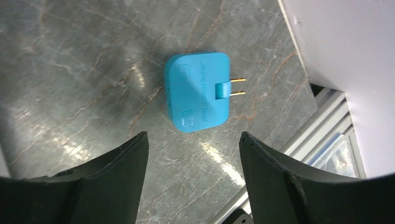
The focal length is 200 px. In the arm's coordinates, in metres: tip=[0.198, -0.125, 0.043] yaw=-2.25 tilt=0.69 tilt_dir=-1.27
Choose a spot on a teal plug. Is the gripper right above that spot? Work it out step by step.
Teal plug: at (197, 91)
Where the gripper would land: (183, 124)
Gap right in the image ≈ 0.014 m
Gap up in the image ≈ 0.028 m
Image right, in the arm's axes = (cos(yaw), sin(yaw)) = (cos(-2.25), sin(-2.25)) = (-0.628, -0.778)
Image up, in the arm's axes = (-sin(yaw), cos(yaw)) = (0.778, -0.628)
Move = gap right * image right + gap up * image up = 0.014 * (-0.628, -0.778) + 0.028 * (0.778, -0.628) = (0.013, -0.028) m
Target = tip + move = (0.198, -0.125) + (0.013, -0.028) = (0.211, -0.153) m
Distance to move = sqrt(0.013^2 + (-0.028)^2) = 0.031 m
Lined up (within 0.02 m)? 0.031 >= 0.02, so no
